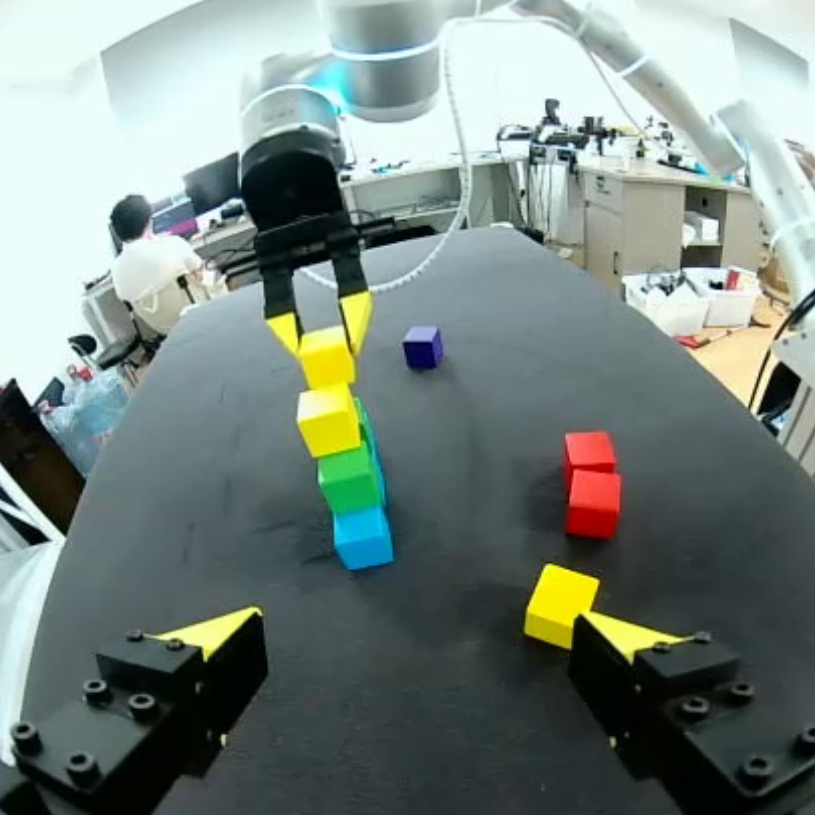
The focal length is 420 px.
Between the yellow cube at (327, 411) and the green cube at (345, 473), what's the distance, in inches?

Straight line: 1.5 inches.

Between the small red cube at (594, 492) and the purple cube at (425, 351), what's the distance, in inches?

Straight line: 9.0 inches.

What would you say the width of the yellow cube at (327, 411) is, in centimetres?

roughly 3.5 centimetres

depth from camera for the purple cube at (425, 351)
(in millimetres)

About 402 millimetres from the camera.

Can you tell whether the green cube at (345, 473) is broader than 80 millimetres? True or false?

false

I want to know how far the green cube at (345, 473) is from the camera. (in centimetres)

Roughly 24.1 centimetres from the viewpoint.

